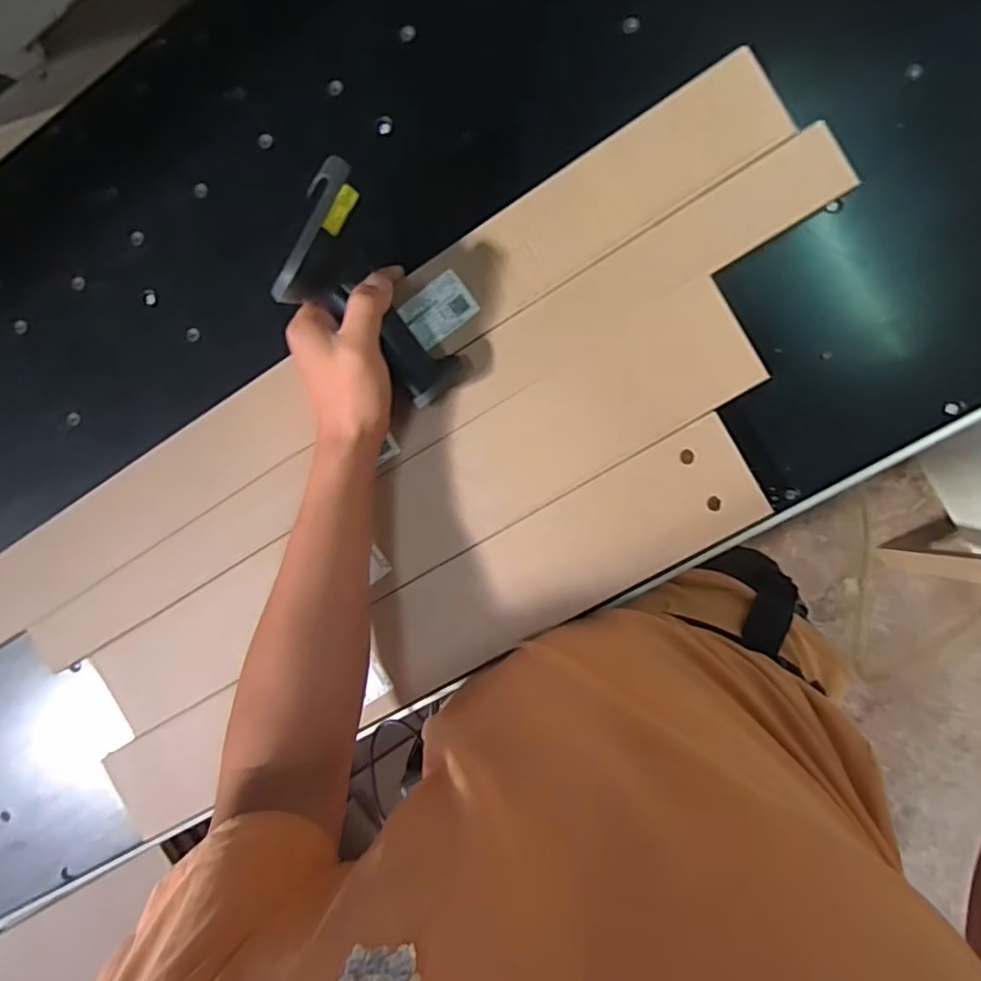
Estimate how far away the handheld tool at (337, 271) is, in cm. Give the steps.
Edges: (310, 181), (436, 400)
Physical size across the view ≈ 17.7 cm
Apparent size = √((436 - 310)² + (400 - 181)²) = 253 px
Focal length ≈ 620 px
Depth = focal length × physical size / apparent size = 620 × 17.7 / 253 = 43.4 cm
